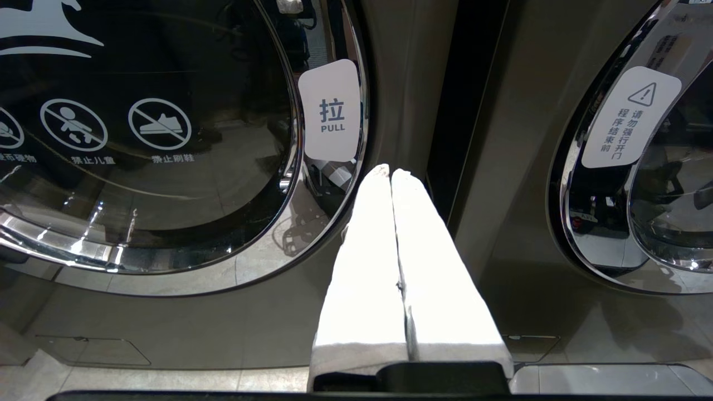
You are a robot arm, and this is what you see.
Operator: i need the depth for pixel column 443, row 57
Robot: 319mm
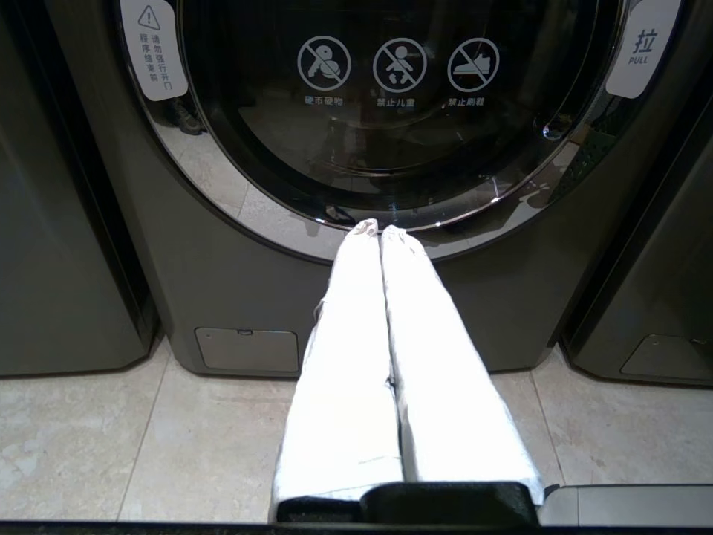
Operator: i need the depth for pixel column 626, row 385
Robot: 886mm
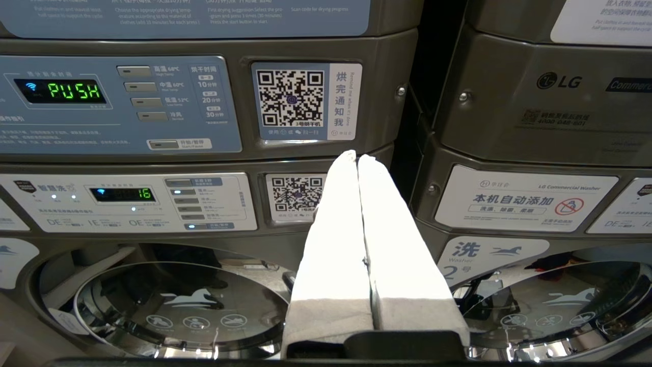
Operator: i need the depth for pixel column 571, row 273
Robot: 590mm
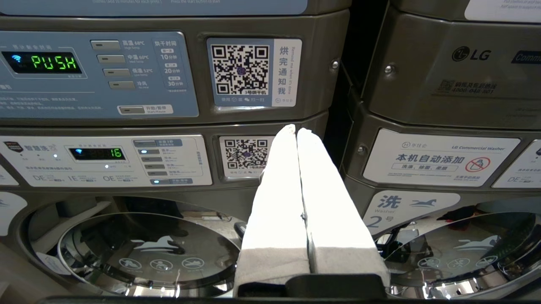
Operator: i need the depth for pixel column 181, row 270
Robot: 693mm
